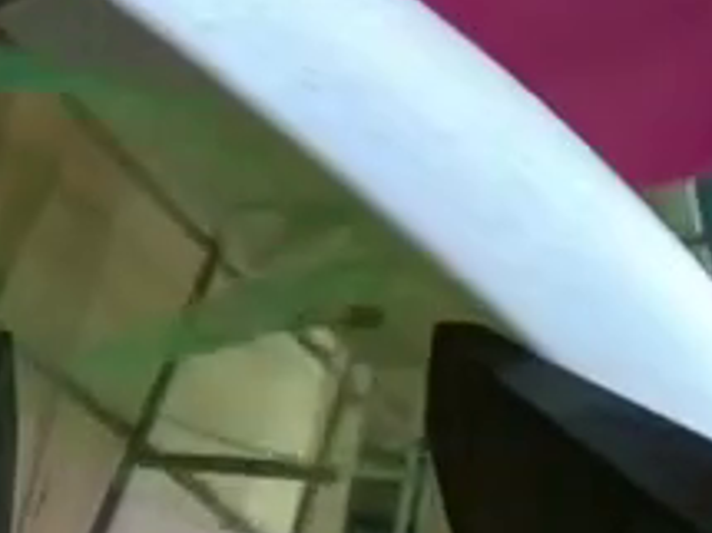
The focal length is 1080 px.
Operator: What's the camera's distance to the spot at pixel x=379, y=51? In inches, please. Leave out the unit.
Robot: 4.4
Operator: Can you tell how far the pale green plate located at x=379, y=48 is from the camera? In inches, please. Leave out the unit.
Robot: 4.4
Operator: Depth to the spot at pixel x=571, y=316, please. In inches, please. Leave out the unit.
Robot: 4.5
